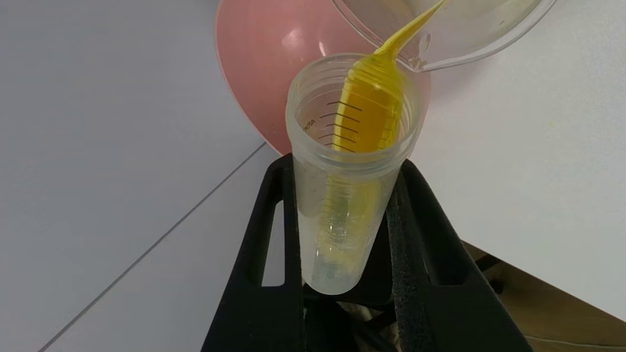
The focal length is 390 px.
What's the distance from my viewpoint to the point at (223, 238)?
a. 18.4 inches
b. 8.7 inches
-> a
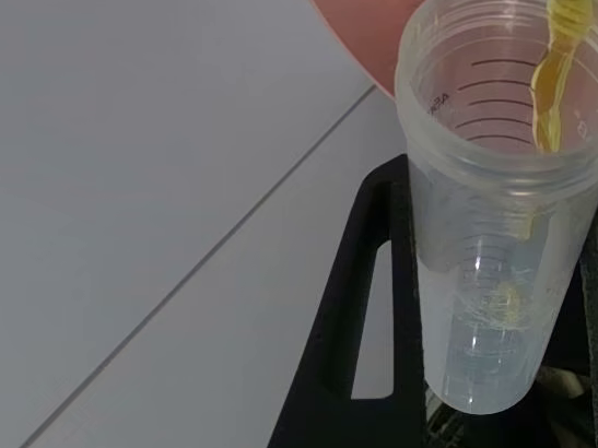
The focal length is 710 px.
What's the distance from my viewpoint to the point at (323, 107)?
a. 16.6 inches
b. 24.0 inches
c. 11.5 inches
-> a
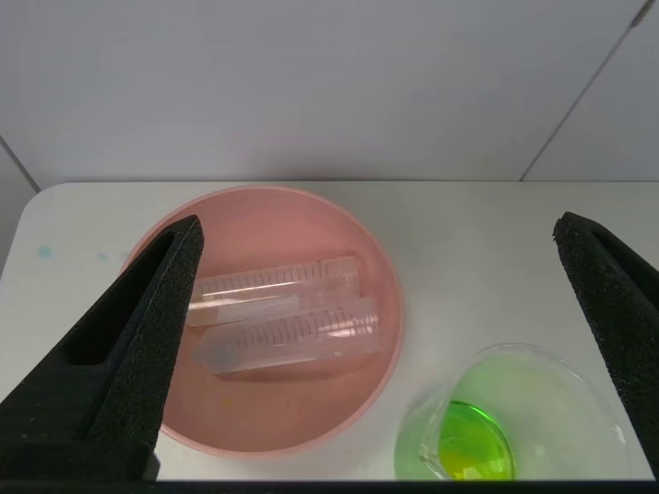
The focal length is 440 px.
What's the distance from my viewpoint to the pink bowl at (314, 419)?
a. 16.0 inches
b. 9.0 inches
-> b
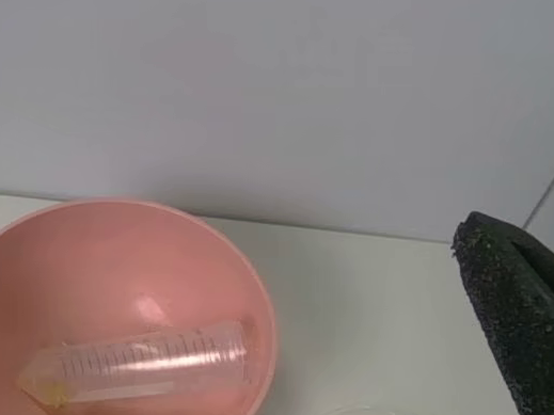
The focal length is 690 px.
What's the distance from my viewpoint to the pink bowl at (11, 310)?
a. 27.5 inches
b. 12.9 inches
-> b
